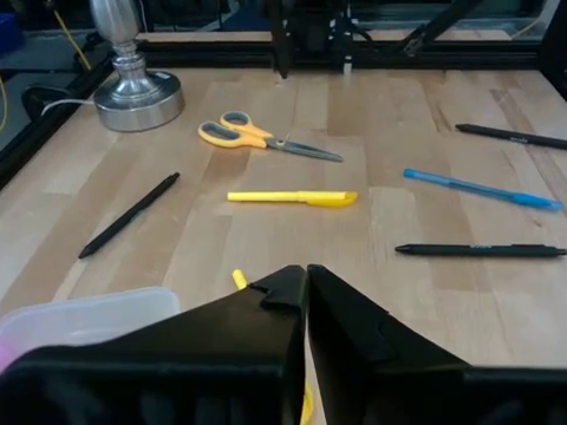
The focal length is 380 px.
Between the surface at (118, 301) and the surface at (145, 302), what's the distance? 0.020m
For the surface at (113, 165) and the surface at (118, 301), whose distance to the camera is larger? The surface at (113, 165)
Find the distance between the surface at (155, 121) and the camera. 0.526m
